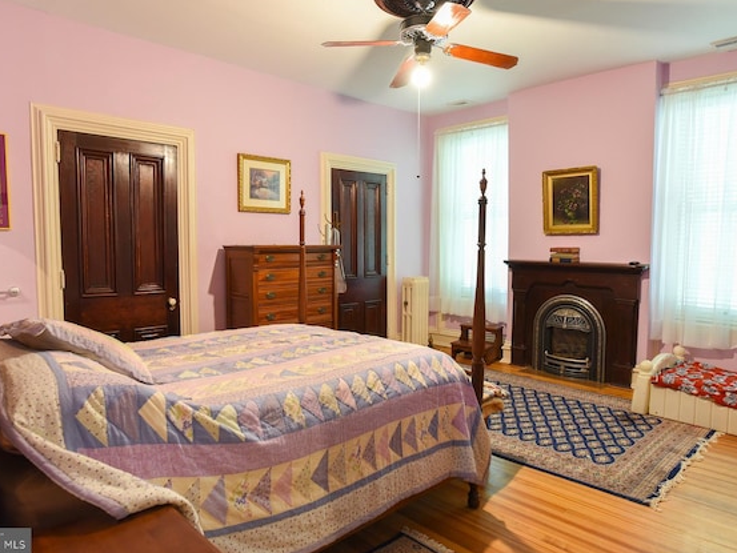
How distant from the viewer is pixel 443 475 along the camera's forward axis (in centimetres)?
231

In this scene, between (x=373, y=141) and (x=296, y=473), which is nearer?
(x=296, y=473)

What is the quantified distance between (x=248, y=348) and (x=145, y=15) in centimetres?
246

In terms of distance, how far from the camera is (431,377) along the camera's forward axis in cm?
228

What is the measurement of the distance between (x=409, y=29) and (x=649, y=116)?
2.68 metres

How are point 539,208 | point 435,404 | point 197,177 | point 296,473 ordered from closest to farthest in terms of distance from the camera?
point 296,473, point 435,404, point 197,177, point 539,208

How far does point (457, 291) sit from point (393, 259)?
2.87 feet

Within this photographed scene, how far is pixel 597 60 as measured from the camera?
4.21 metres

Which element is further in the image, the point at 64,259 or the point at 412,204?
the point at 412,204

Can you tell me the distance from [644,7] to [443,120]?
2.91m

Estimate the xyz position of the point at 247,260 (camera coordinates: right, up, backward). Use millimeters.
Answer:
(-975, 129, -3856)

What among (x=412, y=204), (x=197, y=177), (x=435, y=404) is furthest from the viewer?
(x=412, y=204)

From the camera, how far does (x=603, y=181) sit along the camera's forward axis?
460 cm

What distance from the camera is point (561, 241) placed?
4.90 metres

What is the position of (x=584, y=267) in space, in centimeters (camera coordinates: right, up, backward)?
(205, 9, -458)

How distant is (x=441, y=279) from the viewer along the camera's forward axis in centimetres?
597

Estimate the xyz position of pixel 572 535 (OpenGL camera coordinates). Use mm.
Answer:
(946, -1199, -2242)

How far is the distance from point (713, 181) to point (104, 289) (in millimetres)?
4929

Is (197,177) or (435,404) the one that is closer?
(435,404)

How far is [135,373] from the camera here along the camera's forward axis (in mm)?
1619

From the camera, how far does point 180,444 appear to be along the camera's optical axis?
146 cm

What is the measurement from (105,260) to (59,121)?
3.25ft

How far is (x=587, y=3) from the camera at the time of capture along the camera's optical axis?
313 centimetres
